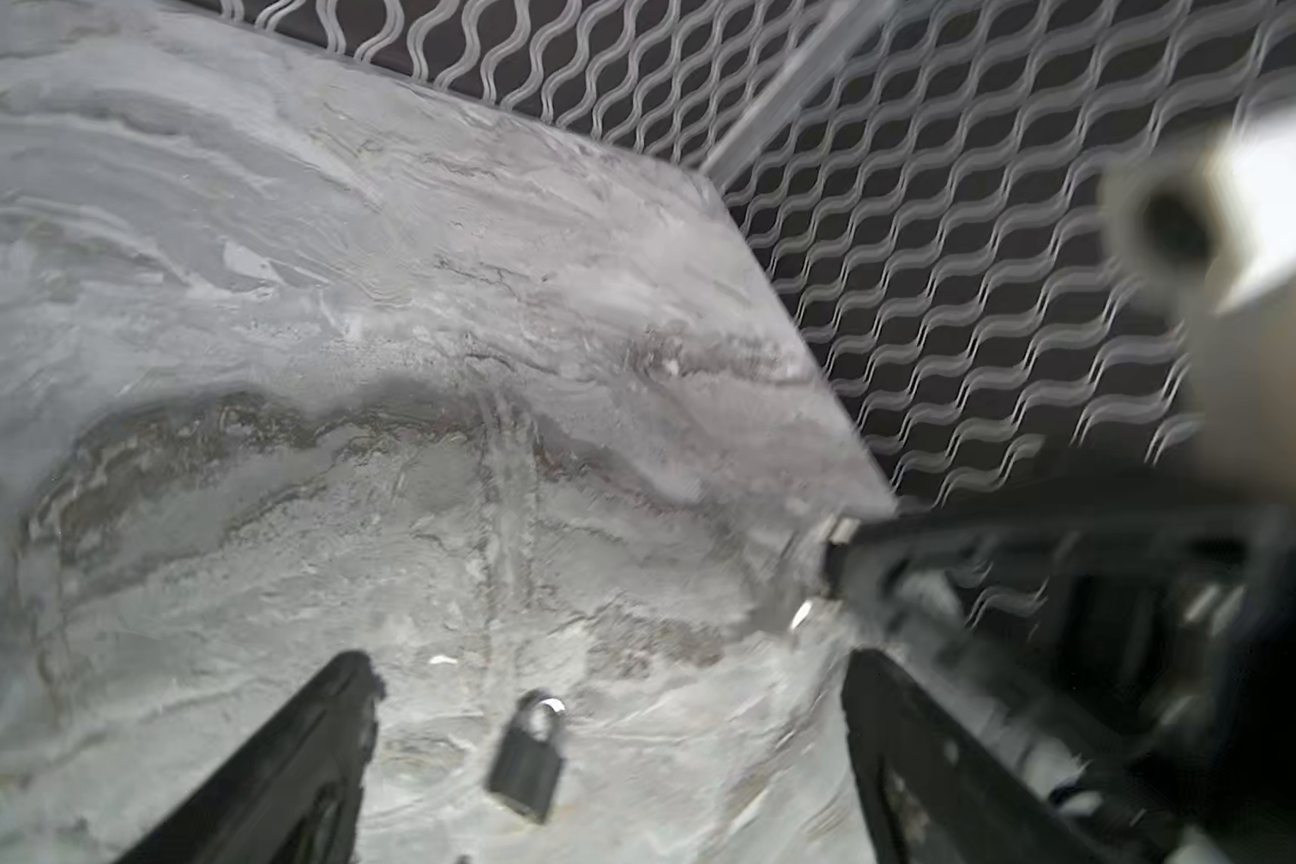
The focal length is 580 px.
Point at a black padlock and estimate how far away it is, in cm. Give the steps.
Pixel: (522, 782)
Edges: (500, 743), (562, 764)
Size in pixels = √((562 - 500)² + (764 - 743)²) = 65 px
Physical size ≈ 3.4 cm
Depth = focal length × physical size / size in pixels = 580 × 3.4 / 65 = 30.3 cm
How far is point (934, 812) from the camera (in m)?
0.071
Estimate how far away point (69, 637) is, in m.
0.225
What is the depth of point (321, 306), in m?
0.367
